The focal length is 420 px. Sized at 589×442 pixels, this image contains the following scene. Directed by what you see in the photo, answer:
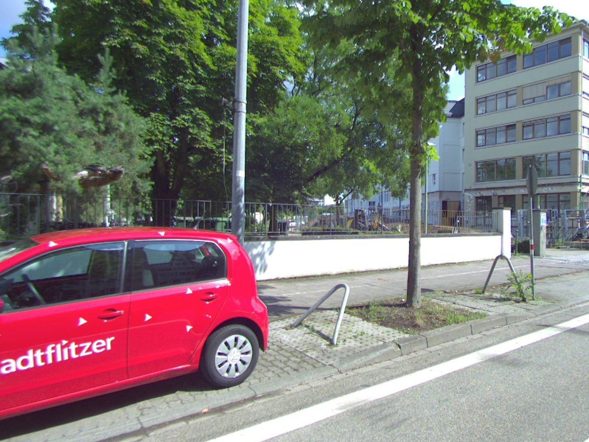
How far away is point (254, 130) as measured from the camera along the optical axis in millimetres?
18041

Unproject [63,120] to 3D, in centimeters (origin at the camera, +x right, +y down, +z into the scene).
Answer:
(-587, -248, 1122)

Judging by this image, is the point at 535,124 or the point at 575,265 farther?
the point at 535,124

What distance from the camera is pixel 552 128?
43.3 metres

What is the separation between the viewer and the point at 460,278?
10.4 meters

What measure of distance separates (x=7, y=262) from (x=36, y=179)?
885 cm

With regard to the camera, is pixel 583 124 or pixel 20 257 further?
pixel 583 124

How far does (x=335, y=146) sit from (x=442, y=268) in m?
7.67

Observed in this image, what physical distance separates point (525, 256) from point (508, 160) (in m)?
34.9

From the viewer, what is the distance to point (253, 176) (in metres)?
18.5

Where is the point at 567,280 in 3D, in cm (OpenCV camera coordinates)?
(727, 152, 1064)

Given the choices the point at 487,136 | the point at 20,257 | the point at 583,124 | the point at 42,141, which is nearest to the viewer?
the point at 20,257

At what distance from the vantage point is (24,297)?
4.37 meters

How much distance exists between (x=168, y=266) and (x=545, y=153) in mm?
49070

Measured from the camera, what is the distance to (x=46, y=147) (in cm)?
987

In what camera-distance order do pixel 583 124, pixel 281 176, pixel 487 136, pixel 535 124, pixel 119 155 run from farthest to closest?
pixel 487 136 > pixel 535 124 > pixel 583 124 > pixel 281 176 > pixel 119 155

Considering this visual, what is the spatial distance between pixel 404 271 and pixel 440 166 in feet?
181

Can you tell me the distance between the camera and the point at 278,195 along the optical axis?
60.9 feet

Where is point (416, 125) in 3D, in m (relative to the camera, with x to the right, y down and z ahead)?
(1.96, -1.47, 6.54)

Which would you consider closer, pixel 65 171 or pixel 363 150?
pixel 65 171

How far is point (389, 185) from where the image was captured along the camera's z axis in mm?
26054

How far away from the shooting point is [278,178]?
19597 mm

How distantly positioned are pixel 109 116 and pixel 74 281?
9.82 meters
